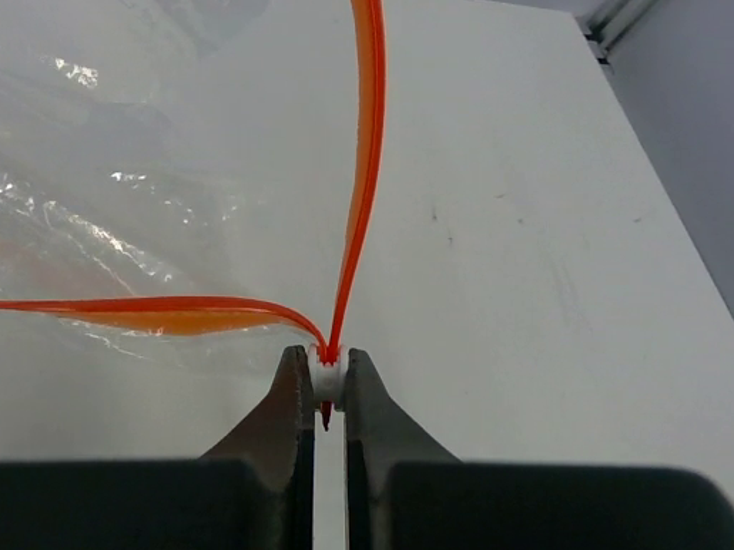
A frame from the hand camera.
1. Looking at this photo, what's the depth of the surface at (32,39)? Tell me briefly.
296 millimeters from the camera.
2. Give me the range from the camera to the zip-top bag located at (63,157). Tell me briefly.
271 millimeters from the camera.
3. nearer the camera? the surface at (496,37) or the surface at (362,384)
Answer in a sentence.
That's the surface at (362,384).
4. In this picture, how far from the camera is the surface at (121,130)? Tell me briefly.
Looks like 292 millimeters.
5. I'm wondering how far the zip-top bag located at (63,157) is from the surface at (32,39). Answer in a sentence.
They're about 81 millimeters apart.
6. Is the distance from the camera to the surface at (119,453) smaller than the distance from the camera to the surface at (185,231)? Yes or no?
Yes
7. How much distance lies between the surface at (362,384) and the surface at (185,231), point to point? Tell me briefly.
Close to 197 millimeters.
